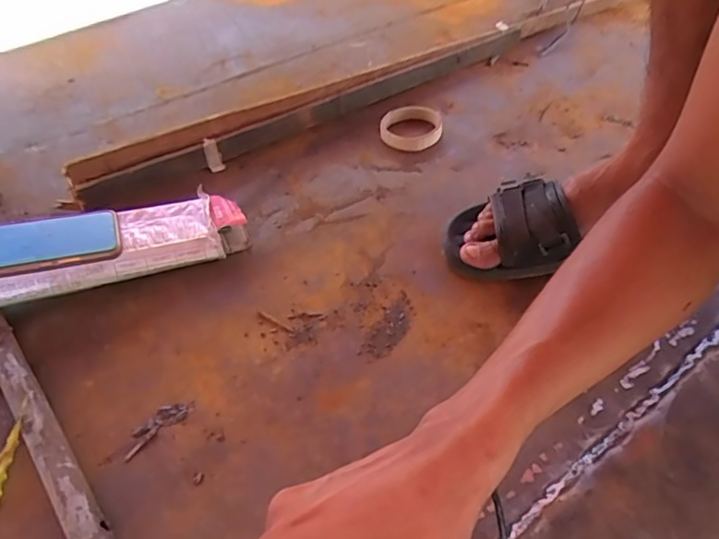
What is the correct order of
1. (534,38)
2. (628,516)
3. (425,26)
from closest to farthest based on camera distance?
(628,516), (534,38), (425,26)

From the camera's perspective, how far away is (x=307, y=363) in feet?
1.718

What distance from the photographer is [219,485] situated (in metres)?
0.443

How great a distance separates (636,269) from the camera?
0.321m

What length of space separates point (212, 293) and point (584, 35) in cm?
85.6

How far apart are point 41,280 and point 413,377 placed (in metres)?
0.375

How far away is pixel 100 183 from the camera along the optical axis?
0.676 metres

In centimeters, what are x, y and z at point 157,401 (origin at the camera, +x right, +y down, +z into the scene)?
(-18.2, 11.9, 49.2)

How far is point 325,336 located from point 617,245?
0.302 m

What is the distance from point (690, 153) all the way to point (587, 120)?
0.544 m

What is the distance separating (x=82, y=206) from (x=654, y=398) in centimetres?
66.5

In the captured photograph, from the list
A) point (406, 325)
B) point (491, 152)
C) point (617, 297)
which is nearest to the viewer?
point (617, 297)

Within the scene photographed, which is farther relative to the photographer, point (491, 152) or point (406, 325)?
point (491, 152)

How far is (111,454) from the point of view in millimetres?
463

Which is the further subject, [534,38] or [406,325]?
[534,38]

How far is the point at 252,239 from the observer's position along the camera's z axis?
0.638m

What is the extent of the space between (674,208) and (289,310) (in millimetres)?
366

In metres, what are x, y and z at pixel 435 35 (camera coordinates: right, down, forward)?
(0.151, -0.467, 1.090)

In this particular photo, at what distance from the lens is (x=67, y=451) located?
43.3cm

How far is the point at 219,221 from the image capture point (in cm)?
61.8

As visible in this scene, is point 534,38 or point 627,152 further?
point 534,38

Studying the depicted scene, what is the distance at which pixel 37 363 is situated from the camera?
0.529 m

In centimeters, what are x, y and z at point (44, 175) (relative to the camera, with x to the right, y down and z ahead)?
(-42.9, -12.8, 74.6)
